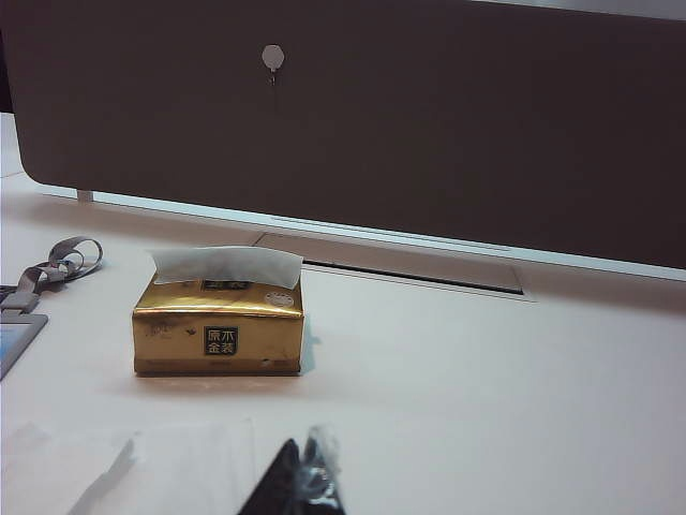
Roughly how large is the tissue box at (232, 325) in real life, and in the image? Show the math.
Actual size ≈ 13.2 cm
Endpoints: (133, 325), (302, 325)
Size in the image = 302 - 133 = 169 px
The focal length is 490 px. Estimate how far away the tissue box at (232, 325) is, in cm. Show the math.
Distance from the camera = focal length · actual size / size in the image = 490 · 13.2 / 169 = 38.3 cm
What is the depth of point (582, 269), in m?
0.726
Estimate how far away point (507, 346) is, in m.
0.500
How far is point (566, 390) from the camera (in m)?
0.438
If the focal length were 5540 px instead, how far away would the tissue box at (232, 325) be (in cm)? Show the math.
Distance from the camera = focal length · actual size / size in the image = 5540 · 13.2 / 169 = 432.7 cm
